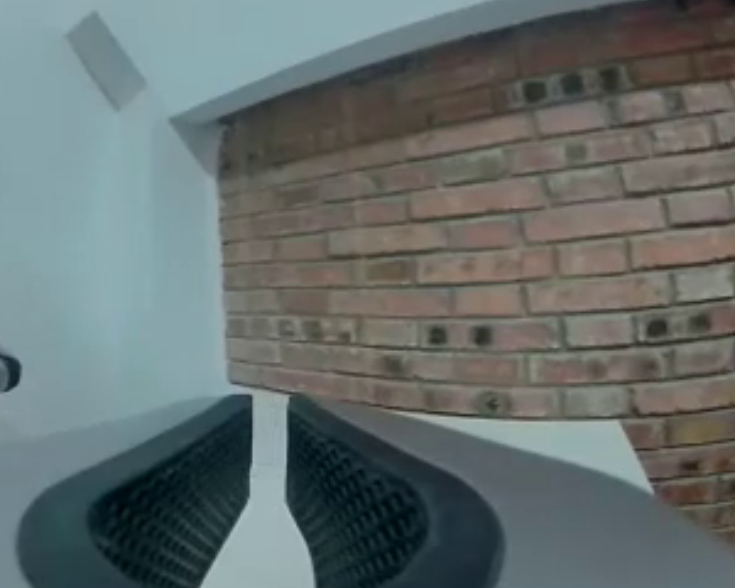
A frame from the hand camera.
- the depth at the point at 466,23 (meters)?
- I'd say 0.535 m.
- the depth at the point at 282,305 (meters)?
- I'd say 0.818 m.
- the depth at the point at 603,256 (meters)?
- I'd say 0.603 m.
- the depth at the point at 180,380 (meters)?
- I'd say 0.769 m.
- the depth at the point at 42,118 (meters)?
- I'd say 0.543 m.
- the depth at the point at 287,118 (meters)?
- I'd say 0.776 m.
